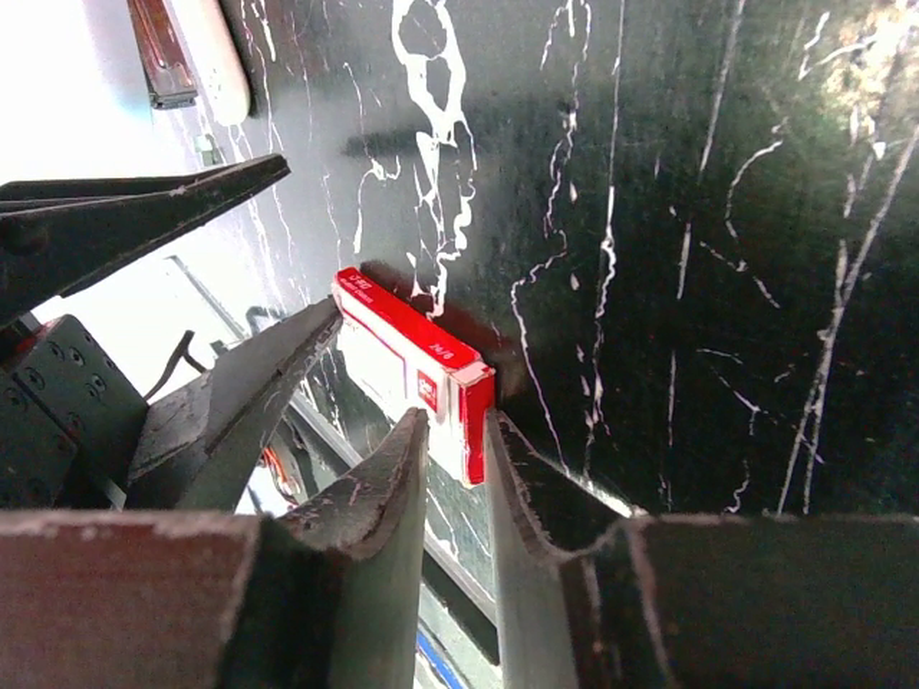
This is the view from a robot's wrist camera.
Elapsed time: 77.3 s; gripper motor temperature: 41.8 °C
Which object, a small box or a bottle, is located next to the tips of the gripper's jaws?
Box
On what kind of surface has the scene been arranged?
A dark, marble-patterned surface
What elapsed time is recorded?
77.3 s
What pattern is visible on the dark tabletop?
The dark tabletop bears irregular white veins resembling those of marble.
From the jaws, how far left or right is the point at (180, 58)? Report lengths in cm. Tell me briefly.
Estimate: 10.0cm to the left.
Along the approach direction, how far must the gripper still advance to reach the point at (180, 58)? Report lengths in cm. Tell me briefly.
Roughly 12.7cm ahead of the tips.
